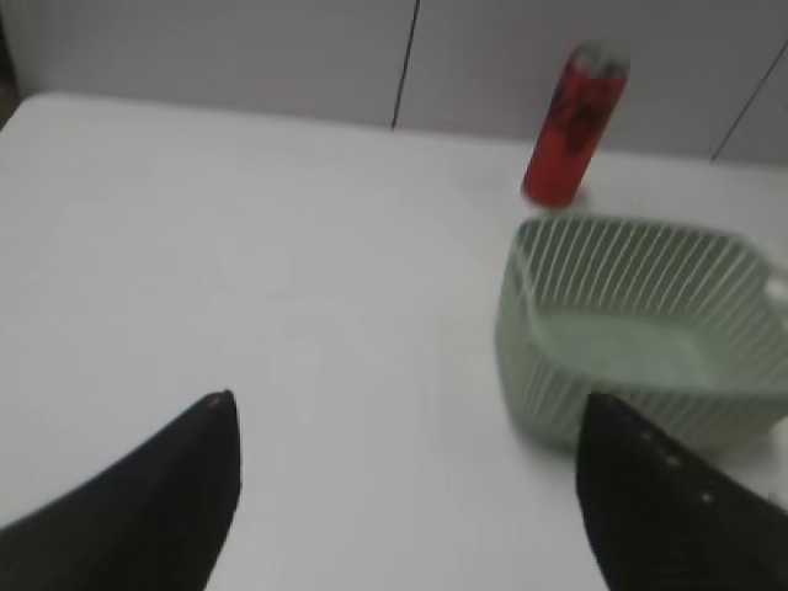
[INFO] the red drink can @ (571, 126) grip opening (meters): 0.06
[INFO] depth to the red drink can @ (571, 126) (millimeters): 602
